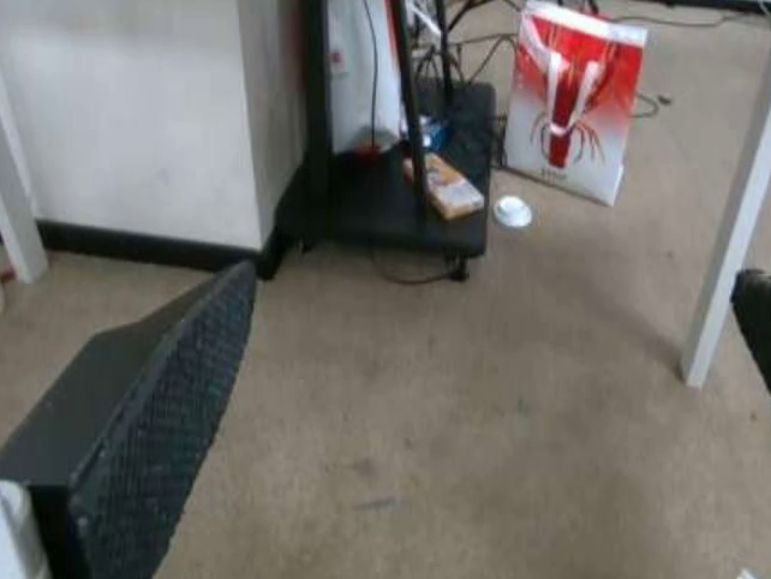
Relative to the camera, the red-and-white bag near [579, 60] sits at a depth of 1.33 meters.
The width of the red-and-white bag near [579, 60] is 0.28 meters.
